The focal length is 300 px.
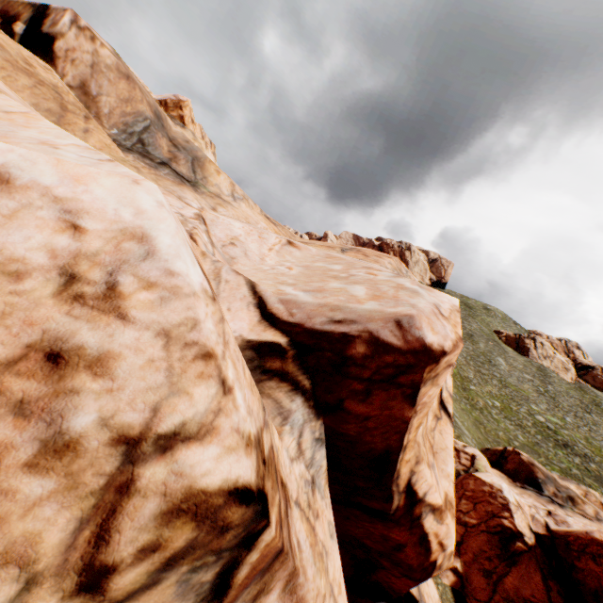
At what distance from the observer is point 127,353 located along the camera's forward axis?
3055 millimetres

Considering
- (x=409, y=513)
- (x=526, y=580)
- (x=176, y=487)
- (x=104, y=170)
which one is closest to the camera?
(x=176, y=487)

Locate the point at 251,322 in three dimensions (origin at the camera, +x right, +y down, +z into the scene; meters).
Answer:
(-1.05, 0.44, 6.28)

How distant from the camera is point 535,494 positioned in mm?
23016

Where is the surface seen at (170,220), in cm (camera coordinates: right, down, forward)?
(-168, -104, 386)

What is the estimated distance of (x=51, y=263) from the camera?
2.95 m

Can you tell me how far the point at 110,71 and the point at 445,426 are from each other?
17506mm

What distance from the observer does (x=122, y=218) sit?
11.5 ft

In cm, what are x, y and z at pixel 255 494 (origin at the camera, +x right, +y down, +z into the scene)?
(-51, 213, 333)

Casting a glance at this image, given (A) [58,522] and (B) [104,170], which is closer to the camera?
(A) [58,522]

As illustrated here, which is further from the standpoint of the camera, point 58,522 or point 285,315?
point 285,315

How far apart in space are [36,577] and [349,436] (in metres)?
5.40

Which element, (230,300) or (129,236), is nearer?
(129,236)

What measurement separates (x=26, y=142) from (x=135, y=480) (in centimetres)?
434

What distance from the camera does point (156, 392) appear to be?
309 centimetres

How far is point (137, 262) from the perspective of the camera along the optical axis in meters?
3.42

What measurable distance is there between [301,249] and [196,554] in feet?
31.9

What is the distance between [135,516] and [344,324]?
4.56 m

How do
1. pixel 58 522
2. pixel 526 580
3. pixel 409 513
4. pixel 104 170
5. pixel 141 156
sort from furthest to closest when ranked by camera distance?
pixel 526 580 > pixel 141 156 > pixel 409 513 > pixel 104 170 > pixel 58 522

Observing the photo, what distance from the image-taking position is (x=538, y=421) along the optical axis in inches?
1613

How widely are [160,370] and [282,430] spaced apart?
3.02 metres

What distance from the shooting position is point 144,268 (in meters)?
3.44

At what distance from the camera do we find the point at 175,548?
9.36 ft
